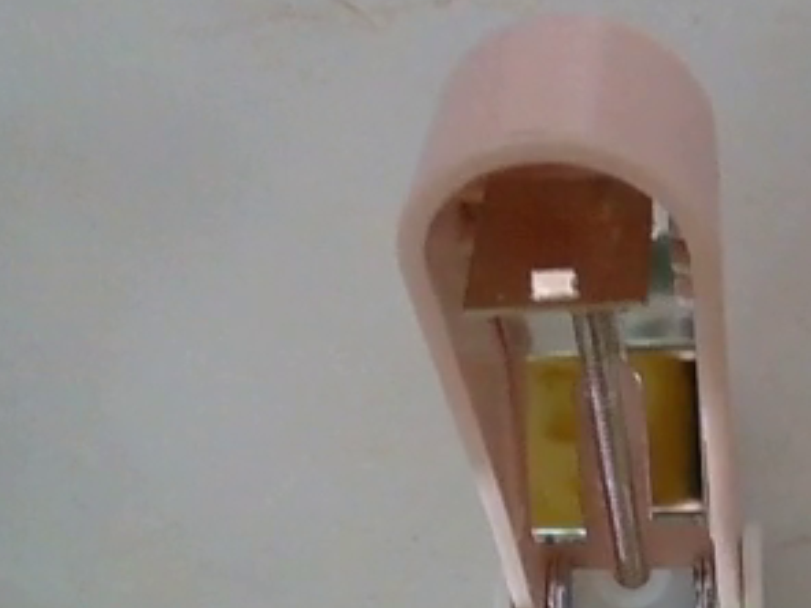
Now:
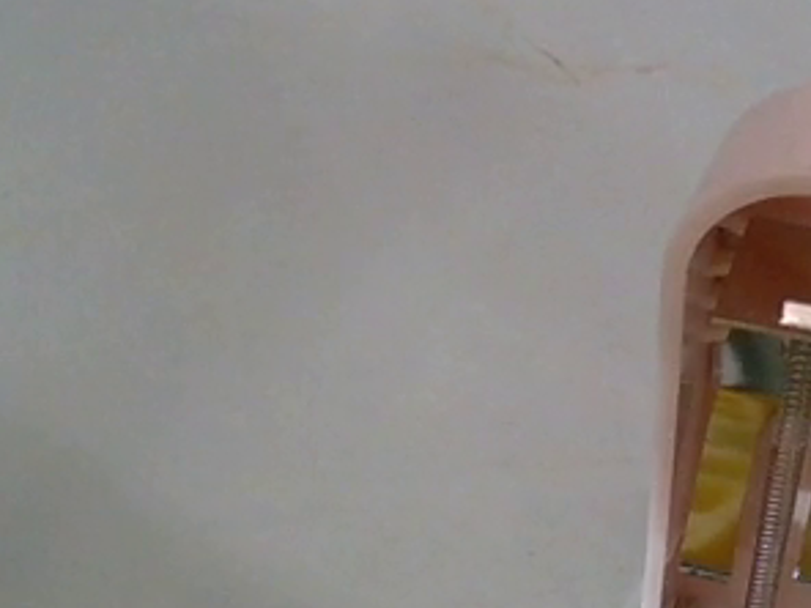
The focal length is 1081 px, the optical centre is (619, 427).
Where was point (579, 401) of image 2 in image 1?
[434, 371]
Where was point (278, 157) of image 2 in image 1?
[72, 161]
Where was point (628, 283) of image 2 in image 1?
hidden
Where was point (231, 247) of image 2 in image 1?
[42, 268]
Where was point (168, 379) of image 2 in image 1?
[5, 420]
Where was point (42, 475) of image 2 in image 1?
out of view
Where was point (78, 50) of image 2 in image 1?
out of view
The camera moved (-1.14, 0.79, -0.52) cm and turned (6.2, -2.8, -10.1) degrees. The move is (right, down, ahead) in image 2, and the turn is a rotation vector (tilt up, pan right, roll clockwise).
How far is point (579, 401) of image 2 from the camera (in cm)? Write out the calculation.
Match in image 1: (434, 371)
Lens distortion: small
Without the rotation = (434, 371) rotated by (-6.2, 2.8, 10.1) degrees = (490, 461)
Parallax in x = 490 - 579 = -89 px
Pixels from centre = 490 - 619 = -129 px
Depth = (focal length * move right - pixels from centre * move ahead) / parallax = (1081 * (-1.14) - (-129) * (-0.52)) / (-89) = (-1232.34 - 67.08) / (-89) = -1299.42 / (-89) = 14.6 cm
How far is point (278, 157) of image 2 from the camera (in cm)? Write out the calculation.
Match in image 1: (72, 161)
Lens distortion: small
Without the rotation = (72, 161) rotated by (-6.2, 2.8, 10.1) degrees = (191, 204)
Parallax in x = 191 - 278 = -87 px
Pixels from centre = 191 - 619 = -428 px
Depth = (focal length * move right - pixels from centre * move ahead) / parallax = (1081 * (-1.14) - (-428) * (-0.52)) / (-87) = (-1232.34 - 222.56) / (-87) = -1454.9 / (-87) = 16.7 cm
